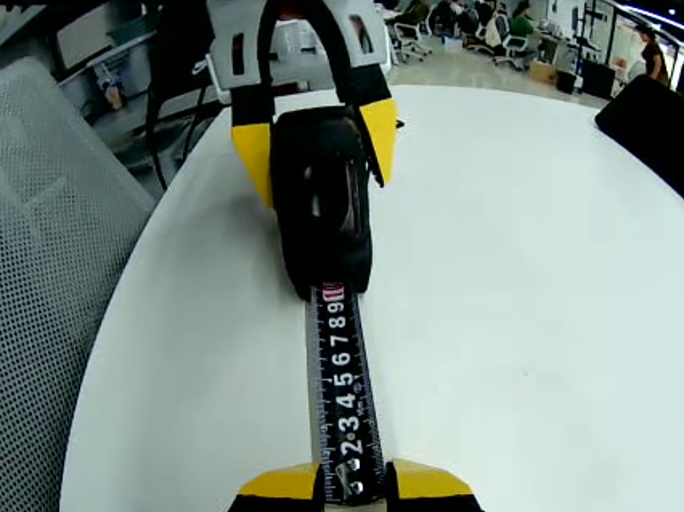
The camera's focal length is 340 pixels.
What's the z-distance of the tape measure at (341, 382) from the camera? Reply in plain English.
Along the camera's viewing axis, the tape measure at (341, 382) is 13.9 cm out.
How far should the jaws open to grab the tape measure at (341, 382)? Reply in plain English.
In reality, the tape measure at (341, 382) is 2.5 cm wide.
